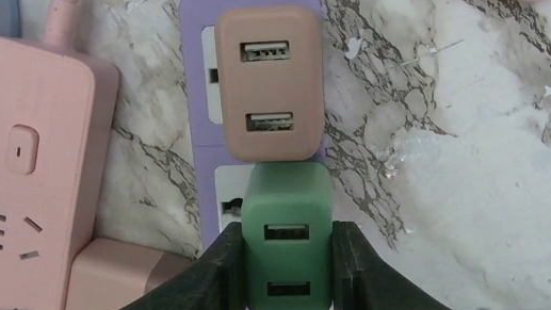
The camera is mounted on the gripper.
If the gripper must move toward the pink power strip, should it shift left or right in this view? left
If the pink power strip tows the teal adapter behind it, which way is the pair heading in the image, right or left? left
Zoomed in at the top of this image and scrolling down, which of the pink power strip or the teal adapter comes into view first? the pink power strip
